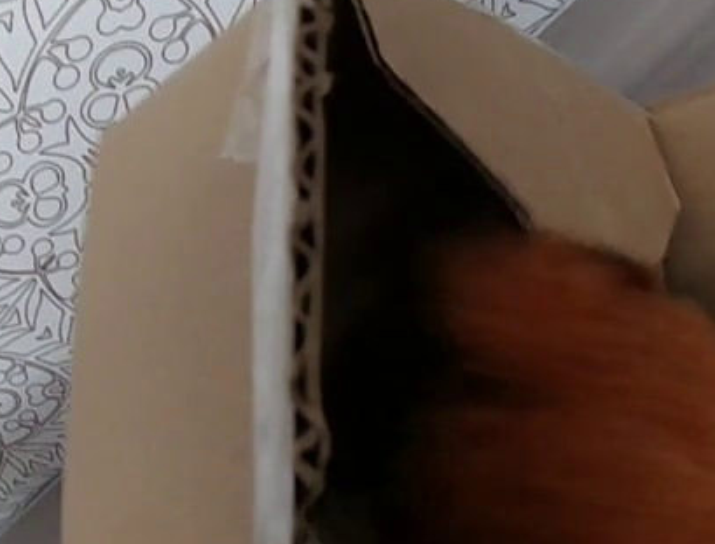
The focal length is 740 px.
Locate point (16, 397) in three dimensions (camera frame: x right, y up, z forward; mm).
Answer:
(-229, -85, 457)

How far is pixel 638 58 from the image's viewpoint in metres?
0.339

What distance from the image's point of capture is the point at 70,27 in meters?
0.311

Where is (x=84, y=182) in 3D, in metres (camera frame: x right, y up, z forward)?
(-0.143, 0.048, 0.372)

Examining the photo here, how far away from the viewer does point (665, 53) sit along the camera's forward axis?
330 mm

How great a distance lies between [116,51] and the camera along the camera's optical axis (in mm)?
329

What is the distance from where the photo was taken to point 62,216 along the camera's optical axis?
0.379 meters

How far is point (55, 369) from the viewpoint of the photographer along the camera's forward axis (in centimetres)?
45.4

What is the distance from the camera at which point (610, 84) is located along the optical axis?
0.345 metres

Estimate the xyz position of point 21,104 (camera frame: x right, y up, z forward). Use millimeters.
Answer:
(-162, 83, 327)

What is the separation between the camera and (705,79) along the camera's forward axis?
0.311 meters

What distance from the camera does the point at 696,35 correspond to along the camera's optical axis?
12.68 inches

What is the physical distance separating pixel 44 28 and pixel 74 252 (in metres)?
0.140
